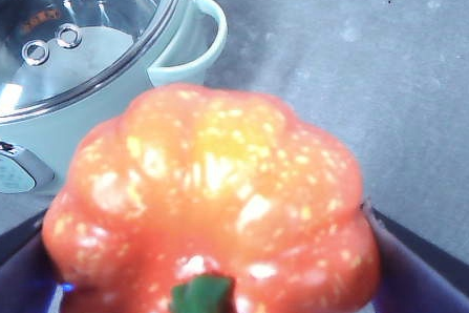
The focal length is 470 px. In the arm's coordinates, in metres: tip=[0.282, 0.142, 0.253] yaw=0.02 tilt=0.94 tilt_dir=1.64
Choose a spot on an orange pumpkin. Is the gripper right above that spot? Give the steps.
Orange pumpkin: pixel (209, 222)
Going straight down, the gripper lands at: (211, 217)
Gap right in the picture ≈ 0.003 m
Gap up in the picture ≈ -0.017 m
Picture right, in the arm's axes = (cos(yaw), sin(yaw)) = (cos(0.02), sin(0.02)) = (1.000, 0.020)
Picture up, in the arm's axes = (-sin(yaw), cos(yaw)) = (-0.020, 1.000)
Move = gap right * picture right + gap up * picture up = 0.003 * (1.000, 0.020) + (-0.017) * (-0.020, 1.000) = (0.003, -0.017) m
Goal = tip + move = (0.282, 0.142) + (0.003, -0.017) = (0.285, 0.125) m
Length of the move = sqrt(0.003^2 + (-0.017)^2) = 0.017 m
Lined up (within 0.02 m)? 0.017 < 0.02, so yes
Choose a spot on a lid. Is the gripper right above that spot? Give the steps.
Lid: pixel (79, 1)
Going straight down, the gripper lands at: (211, 217)
Gap right in the picture ≈ -0.140 m
Gap up in the picture ≈ 0.297 m
Picture right, in the arm's axes = (cos(yaw), sin(yaw)) = (cos(0.02), sin(0.02)) = (1.000, 0.020)
Picture up, in the arm's axes = (-sin(yaw), cos(yaw)) = (-0.020, 1.000)
Move = gap right * picture right + gap up * picture up = -0.140 * (1.000, 0.020) + 0.297 * (-0.020, 1.000) = (-0.146, 0.294) m
Goal = tip + move = (0.282, 0.142) + (-0.146, 0.294) = (0.136, 0.436) m
Length of the move = sqrt((-0.146)^2 + 0.294^2) = 0.328 m
Lined up (within 0.02 m)? 0.328 >= 0.02, so no
